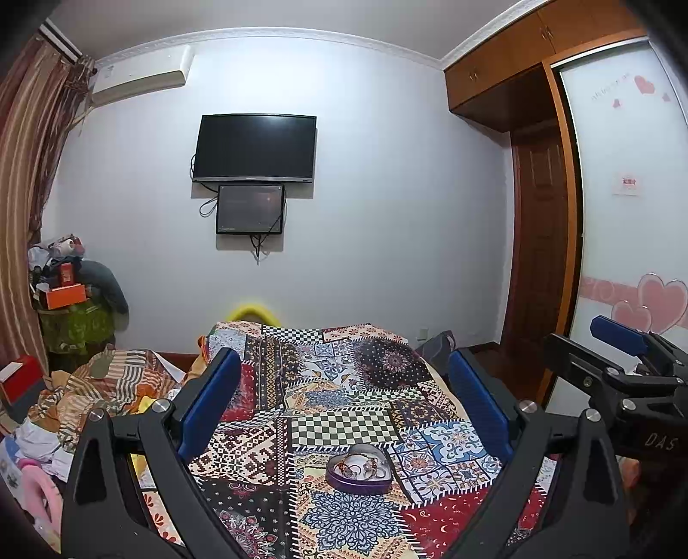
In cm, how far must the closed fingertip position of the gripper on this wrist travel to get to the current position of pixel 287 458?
37.7

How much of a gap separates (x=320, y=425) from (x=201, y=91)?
1.947 m

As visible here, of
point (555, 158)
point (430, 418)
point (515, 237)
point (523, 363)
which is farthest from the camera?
point (515, 237)

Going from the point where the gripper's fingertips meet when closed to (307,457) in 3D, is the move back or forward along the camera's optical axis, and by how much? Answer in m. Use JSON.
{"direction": "forward", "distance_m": 0.237}

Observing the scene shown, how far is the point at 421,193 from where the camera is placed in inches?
68.60

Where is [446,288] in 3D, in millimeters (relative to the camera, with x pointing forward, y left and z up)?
(1915, -769, -87)

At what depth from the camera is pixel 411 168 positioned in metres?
1.697

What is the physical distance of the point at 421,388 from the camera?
2.570 feet

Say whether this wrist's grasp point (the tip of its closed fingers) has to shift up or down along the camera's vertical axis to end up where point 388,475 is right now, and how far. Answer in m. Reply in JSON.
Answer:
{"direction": "down", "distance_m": 0.261}

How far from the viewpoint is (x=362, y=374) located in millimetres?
830

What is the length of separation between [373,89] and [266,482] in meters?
2.097

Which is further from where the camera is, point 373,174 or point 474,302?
point 474,302

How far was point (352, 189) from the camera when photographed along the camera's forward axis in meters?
1.620

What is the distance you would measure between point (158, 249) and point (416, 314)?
1.823 m

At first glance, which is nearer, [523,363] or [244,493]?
[244,493]

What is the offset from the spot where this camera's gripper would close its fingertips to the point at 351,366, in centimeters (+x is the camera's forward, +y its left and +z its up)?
(75.0, -2.4, -27.5)

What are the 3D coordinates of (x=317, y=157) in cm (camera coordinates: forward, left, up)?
(153.0, 17.6, 75.1)

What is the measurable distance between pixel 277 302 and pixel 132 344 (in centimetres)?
113.9

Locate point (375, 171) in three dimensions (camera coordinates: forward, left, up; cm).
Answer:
(163.7, -19.7, 69.7)

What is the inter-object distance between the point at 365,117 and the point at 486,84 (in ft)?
2.977

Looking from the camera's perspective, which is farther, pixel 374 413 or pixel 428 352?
pixel 428 352

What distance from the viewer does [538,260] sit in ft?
5.485

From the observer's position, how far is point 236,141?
1.314m

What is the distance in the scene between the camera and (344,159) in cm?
157.5

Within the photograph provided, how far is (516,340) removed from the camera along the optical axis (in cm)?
186.6

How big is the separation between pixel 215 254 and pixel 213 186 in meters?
0.413

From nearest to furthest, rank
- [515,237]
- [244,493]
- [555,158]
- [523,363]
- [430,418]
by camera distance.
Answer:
[244,493]
[430,418]
[555,158]
[523,363]
[515,237]
